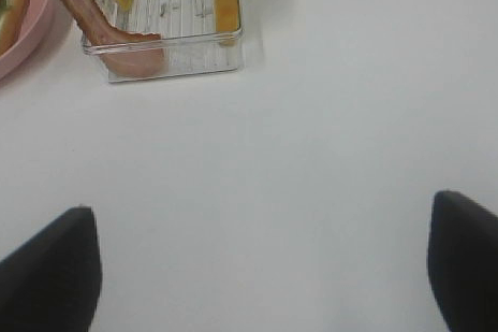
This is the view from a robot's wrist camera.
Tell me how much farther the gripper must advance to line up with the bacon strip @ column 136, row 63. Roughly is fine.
Along the gripper's pointing direction, the bacon strip @ column 136, row 63 lies ahead of the fingertips by 34 centimetres.
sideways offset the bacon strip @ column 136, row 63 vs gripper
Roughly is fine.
The sideways correction needed to align the end effector with the bacon strip @ column 136, row 63 is 10 centimetres left.
